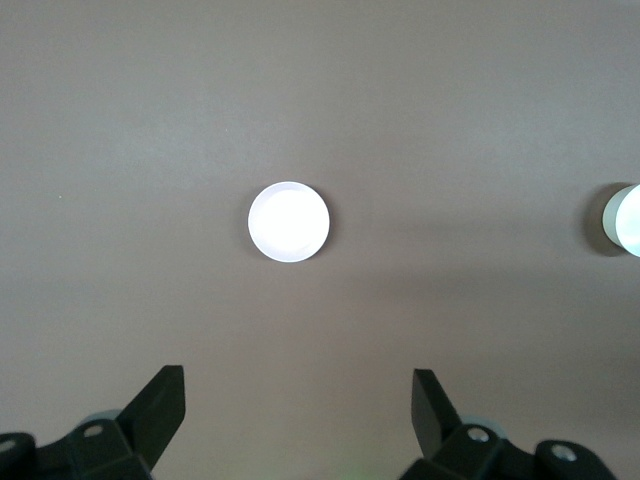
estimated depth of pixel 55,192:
24 inches
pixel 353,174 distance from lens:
24 inches
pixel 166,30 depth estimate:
22 inches
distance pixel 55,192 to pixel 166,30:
12 inches
